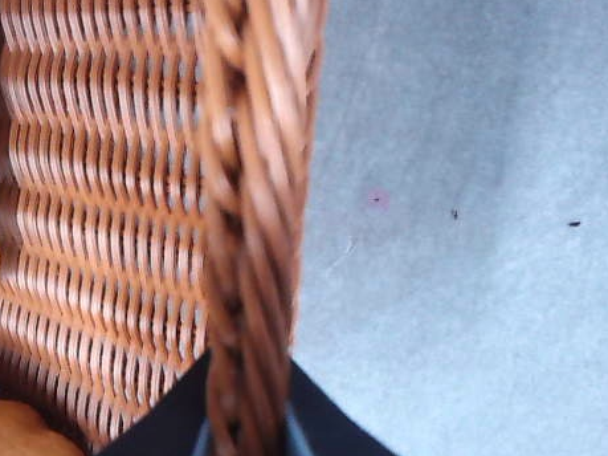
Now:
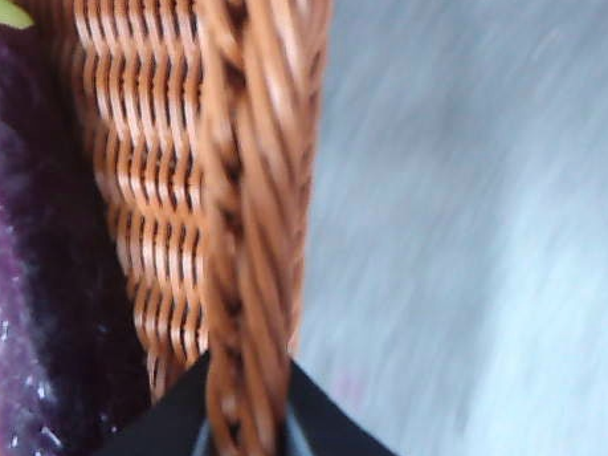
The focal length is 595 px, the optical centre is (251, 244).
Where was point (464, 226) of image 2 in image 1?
[448, 85]
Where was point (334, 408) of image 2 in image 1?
on the gripper
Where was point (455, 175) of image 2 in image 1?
[443, 52]
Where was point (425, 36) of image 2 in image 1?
out of view
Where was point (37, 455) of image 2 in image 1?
hidden
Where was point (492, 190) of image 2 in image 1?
[466, 61]
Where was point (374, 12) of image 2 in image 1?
out of view
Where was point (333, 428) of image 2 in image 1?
on the gripper
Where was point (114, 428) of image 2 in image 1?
hidden
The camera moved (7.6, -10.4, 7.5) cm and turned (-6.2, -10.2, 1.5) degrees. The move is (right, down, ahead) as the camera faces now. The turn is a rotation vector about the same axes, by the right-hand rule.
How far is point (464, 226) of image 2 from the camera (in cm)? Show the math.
In image 1: (448, 85)
Lens distortion: small
Corrected for the turn = (448, 85) rotated by (6.2, 10.2, -1.5) degrees = (579, -10)
Parallax in y = -10 - 226 = -236 px
Pixels from centre = -10 - 244 = -254 px
Depth = (focal length * move down - pixels from centre * move ahead) / parallax = (595 * (-10.4) - (-254) * 7.5) / (-236) = (-6188 - (-1905)) / (-236) = -4283 / (-236) = 18.1 cm
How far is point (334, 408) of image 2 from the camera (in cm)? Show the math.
In image 1: it moves with the camera, so can't triangulate
Depth ≈ 10.1 cm
